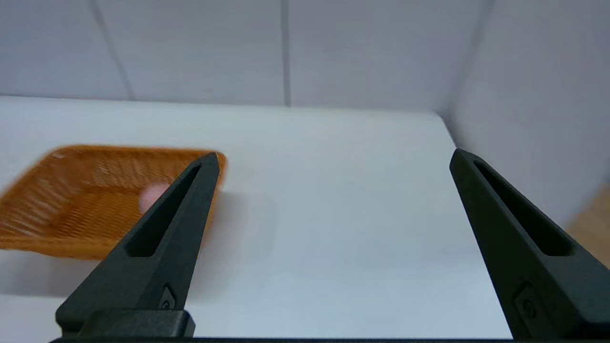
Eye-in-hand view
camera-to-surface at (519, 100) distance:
0.492 meters
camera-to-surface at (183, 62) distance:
0.696 meters
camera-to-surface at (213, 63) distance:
0.691 meters
